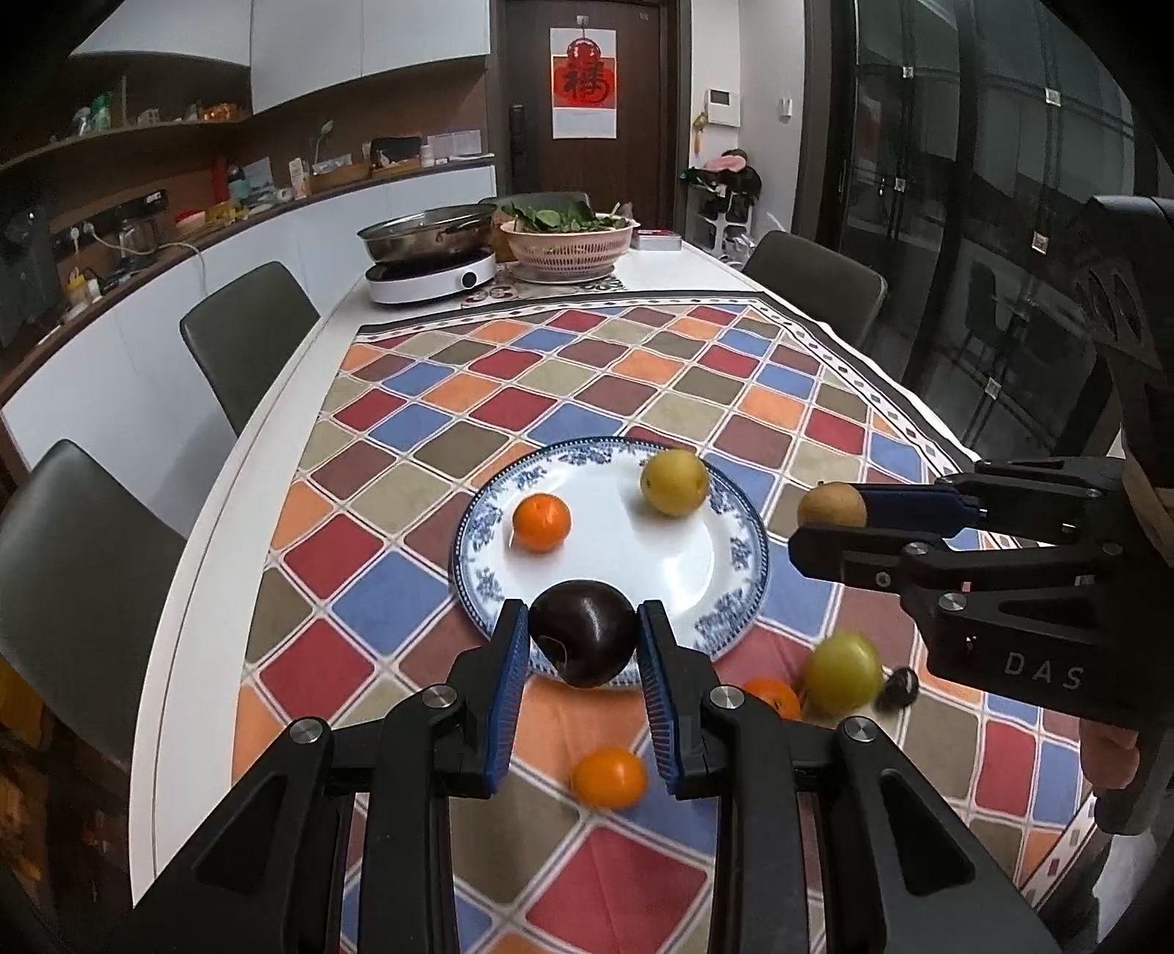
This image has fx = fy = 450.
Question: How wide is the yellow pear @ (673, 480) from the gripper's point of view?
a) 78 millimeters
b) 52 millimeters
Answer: b

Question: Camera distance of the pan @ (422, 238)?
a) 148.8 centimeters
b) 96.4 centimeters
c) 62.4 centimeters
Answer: c

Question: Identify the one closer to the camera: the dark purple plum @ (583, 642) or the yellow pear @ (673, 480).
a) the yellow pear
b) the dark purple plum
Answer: b

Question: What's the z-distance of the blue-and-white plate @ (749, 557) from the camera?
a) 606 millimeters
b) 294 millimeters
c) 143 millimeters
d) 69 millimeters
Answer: b

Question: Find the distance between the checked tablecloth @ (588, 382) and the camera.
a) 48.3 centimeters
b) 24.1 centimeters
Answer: a

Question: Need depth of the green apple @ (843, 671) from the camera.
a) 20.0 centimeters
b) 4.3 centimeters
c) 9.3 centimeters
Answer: a

